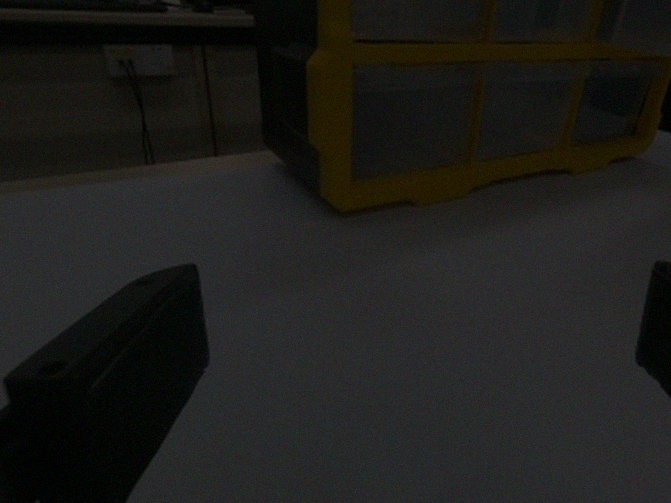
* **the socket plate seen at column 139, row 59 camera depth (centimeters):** 145
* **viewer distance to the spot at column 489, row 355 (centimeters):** 21
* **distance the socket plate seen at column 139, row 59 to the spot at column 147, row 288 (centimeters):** 160
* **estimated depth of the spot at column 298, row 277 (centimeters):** 27
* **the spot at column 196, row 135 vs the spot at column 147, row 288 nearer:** spot at column 147, row 288
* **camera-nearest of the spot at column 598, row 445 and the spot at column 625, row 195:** spot at column 598, row 445
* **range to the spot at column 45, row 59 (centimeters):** 138
